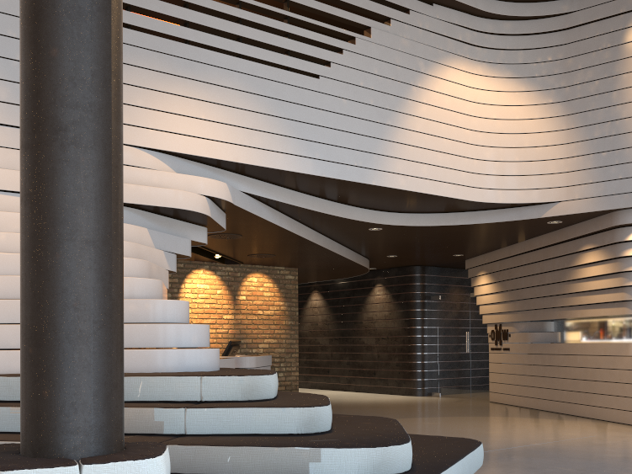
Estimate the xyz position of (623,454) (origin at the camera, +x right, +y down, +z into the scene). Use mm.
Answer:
(3005, 2120, 7183)

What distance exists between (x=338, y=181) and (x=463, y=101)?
232 cm

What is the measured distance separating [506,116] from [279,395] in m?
5.99

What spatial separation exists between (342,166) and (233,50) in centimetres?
168

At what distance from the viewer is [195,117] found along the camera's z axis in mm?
7157

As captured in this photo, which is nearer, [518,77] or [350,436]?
[350,436]

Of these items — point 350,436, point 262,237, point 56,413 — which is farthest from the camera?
point 262,237

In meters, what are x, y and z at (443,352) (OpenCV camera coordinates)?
(2.61, 2.35, 15.08)

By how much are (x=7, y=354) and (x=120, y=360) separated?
2.64m

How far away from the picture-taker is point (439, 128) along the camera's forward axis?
9316 mm

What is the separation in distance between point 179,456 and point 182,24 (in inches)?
184

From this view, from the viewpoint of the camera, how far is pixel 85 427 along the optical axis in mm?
2531

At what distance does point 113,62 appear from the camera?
2.82m

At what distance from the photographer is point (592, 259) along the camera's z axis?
10.2m

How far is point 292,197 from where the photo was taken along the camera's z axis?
867 cm

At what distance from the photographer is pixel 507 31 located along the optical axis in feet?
32.8

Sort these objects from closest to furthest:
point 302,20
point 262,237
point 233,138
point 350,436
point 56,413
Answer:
point 56,413 → point 350,436 → point 233,138 → point 302,20 → point 262,237

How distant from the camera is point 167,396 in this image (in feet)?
15.1

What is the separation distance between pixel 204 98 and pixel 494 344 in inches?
326

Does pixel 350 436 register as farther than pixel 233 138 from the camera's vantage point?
No

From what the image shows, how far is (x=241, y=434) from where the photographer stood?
4.33m

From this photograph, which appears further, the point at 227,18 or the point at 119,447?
the point at 227,18

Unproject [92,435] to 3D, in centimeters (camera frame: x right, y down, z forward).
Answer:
(-79, 70, 254)
